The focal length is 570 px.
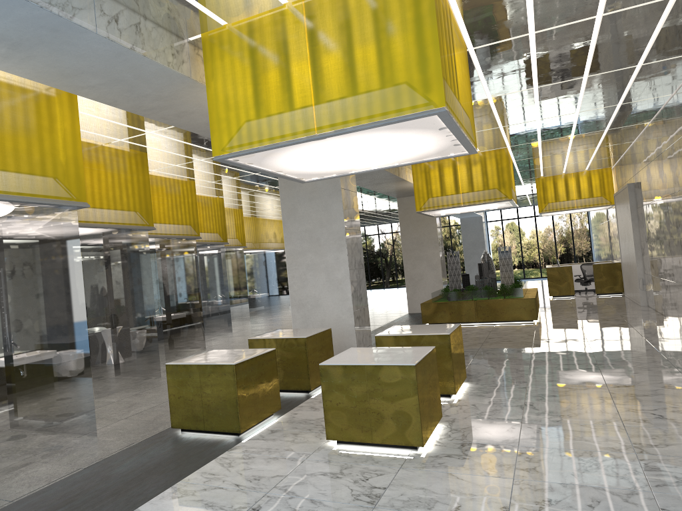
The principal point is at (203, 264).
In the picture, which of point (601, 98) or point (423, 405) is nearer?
point (423, 405)

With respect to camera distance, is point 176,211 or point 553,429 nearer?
point 553,429

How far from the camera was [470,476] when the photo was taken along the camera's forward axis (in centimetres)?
637

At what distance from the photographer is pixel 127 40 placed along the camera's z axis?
695cm

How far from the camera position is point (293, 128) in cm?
737

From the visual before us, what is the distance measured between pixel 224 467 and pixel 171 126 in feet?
25.8

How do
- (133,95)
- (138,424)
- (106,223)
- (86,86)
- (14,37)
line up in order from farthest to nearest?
1. (106,223)
2. (138,424)
3. (133,95)
4. (86,86)
5. (14,37)

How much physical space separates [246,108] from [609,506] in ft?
19.5

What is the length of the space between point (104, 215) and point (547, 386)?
9.62 m

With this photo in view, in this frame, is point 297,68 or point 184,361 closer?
point 297,68

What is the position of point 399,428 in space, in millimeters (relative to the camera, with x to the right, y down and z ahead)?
(2534, 2134, 7359)

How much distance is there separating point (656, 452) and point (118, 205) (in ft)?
35.6

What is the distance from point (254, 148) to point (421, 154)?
3.12m

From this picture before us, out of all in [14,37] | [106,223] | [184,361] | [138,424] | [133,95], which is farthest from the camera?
[106,223]

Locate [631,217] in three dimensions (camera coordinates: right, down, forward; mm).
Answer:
(15868, -1715, 21057)

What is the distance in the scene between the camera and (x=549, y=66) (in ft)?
35.3

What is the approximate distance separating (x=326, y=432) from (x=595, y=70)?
9355 mm

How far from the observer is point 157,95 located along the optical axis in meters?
8.78

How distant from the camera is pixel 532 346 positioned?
567 inches

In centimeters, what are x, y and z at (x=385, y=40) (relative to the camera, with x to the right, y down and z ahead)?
(218, -266, 674)

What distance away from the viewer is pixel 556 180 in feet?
89.9

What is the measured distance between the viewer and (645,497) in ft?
18.0

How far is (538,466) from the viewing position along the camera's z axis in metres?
6.51
